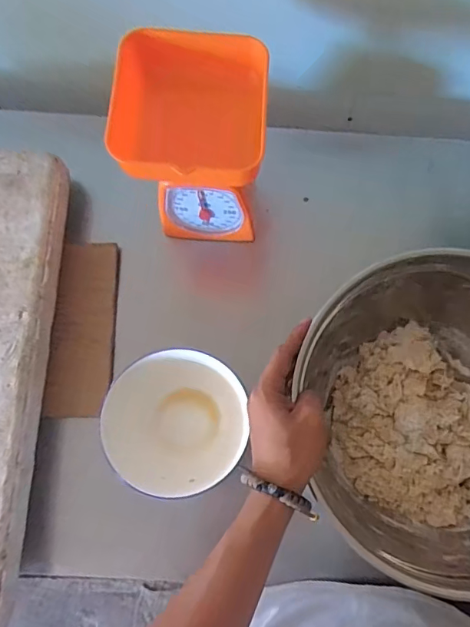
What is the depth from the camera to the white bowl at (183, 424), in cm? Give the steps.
Opposite edges: (174, 348), (174, 498)
Physical size across the line of sight ≈ 17.1 cm
Apparent size = 498 - 348 = 150 px
Focal length ≈ 460 px
Depth = focal length · physical size / apparent size = 460 · 17.1 / 150 = 52.4 cm
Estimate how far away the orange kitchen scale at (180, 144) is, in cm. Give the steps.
Opposite edges: (187, 31), (187, 239)
Physical size across the line of sight ≈ 24.3 cm
Apparent size = 239 - 31 = 208 px
Depth = focal length · physical size / apparent size = 460 · 24.3 / 208 = 53.7 cm
